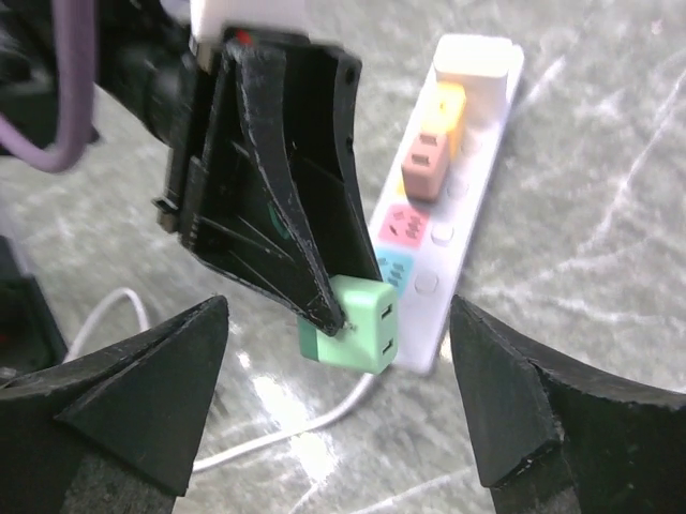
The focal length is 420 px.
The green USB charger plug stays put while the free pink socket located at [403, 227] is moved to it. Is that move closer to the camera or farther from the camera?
closer
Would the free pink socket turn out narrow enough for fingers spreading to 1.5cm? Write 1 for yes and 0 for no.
0
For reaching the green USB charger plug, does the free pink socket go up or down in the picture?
down
